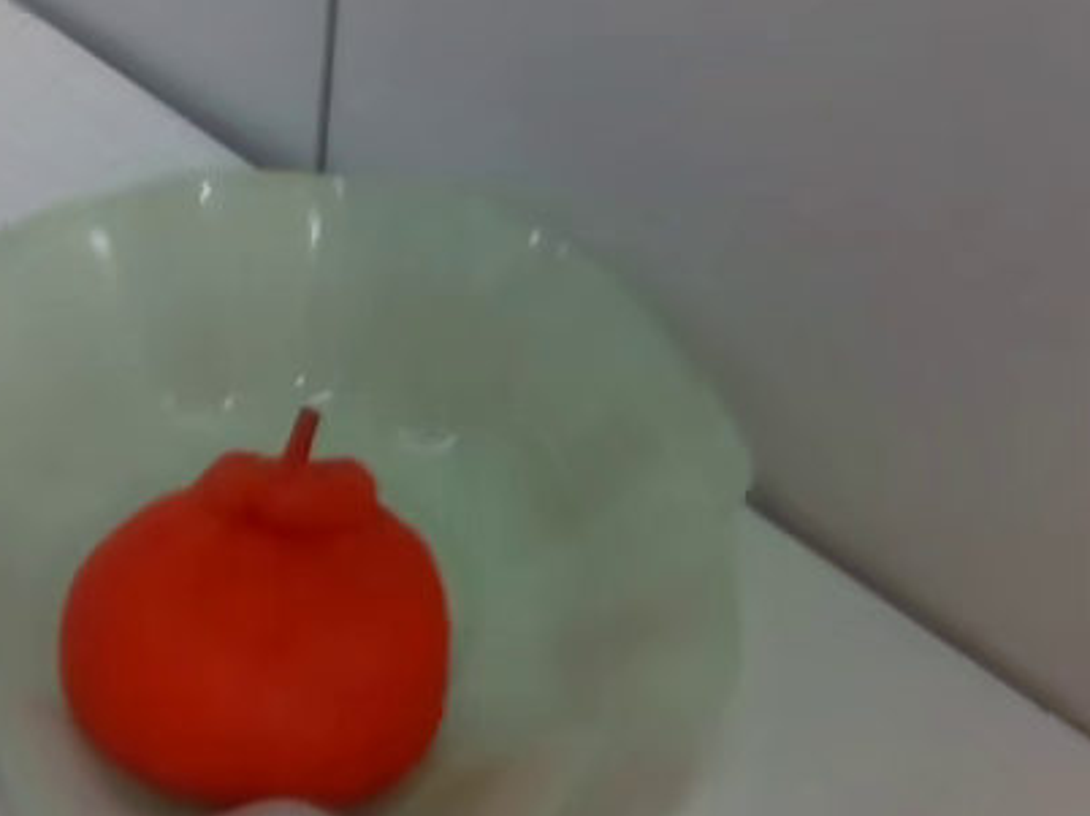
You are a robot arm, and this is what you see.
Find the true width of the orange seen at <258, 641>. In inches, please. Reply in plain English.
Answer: The orange seen at <258, 641> has a width of 3.3 inches.
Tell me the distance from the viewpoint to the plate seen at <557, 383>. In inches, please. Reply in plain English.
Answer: Relative to the camera, the plate seen at <557, 383> sits at a depth of 17.6 inches.
